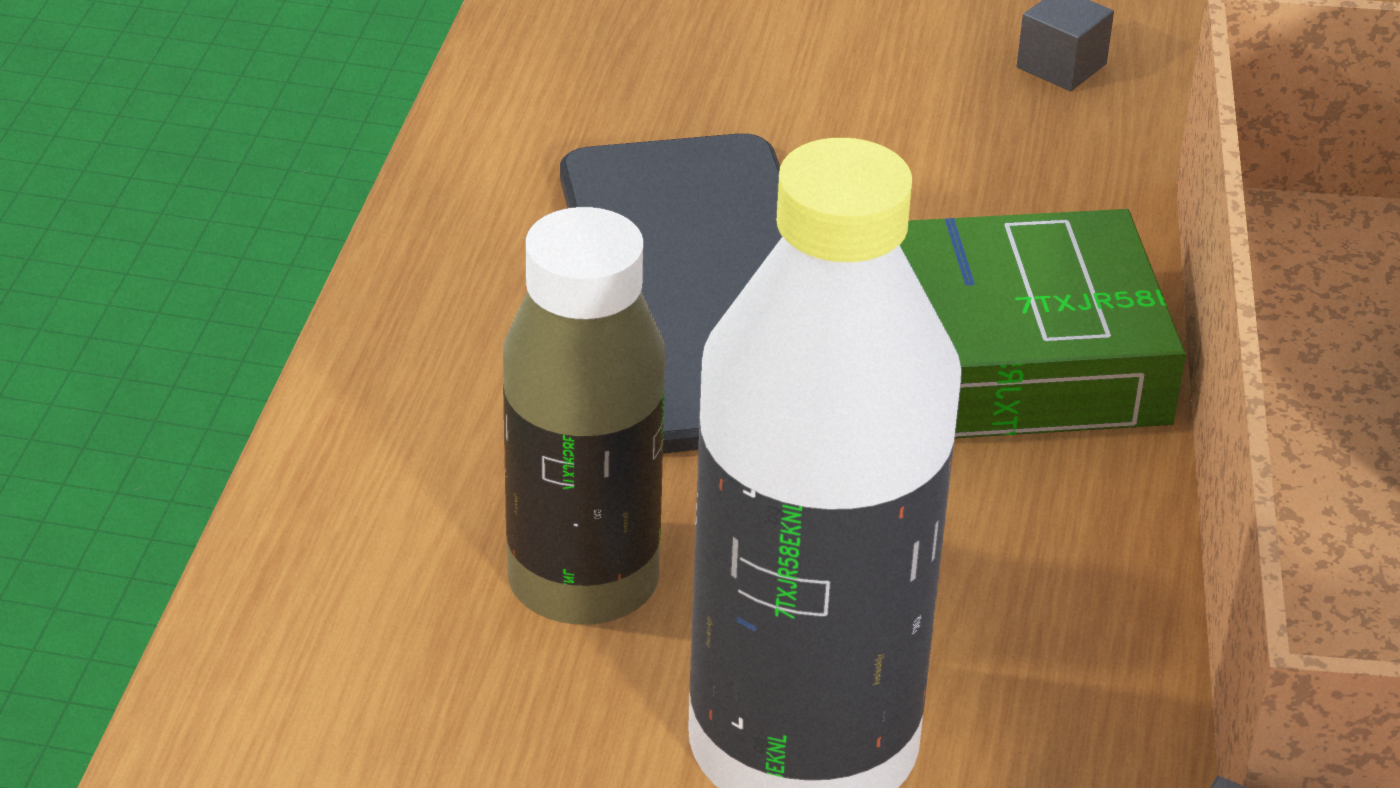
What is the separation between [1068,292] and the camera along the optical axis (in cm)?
87.6

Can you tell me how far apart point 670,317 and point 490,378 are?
59 millimetres

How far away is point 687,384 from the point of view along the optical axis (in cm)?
87.1

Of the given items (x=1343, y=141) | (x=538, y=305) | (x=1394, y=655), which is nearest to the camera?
(x=538, y=305)

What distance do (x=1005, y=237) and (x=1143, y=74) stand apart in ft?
0.495

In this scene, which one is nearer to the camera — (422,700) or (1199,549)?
(422,700)

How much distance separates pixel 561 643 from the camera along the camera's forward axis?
0.798 m

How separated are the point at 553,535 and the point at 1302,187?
316mm

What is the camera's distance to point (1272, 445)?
0.865 m

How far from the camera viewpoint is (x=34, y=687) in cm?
194.2

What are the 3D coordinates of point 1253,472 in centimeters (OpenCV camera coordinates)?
(14.2, 2.0, 74.7)

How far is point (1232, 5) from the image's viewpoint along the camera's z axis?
920 mm

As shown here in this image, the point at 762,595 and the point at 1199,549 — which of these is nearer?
the point at 762,595

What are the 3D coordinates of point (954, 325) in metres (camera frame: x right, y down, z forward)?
(0.075, -0.020, 0.863)

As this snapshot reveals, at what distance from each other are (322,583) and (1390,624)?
0.975 ft

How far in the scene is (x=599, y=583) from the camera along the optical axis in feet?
2.607

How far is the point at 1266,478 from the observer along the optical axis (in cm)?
74.6

